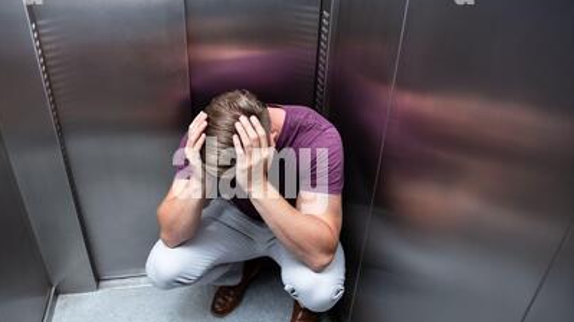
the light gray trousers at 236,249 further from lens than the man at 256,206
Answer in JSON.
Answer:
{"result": true}
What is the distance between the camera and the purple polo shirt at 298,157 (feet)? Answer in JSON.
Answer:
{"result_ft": 5.6}
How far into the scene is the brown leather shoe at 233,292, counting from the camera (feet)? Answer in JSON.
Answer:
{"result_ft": 6.8}
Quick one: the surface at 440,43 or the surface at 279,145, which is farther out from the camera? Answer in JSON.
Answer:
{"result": "surface at 279,145"}
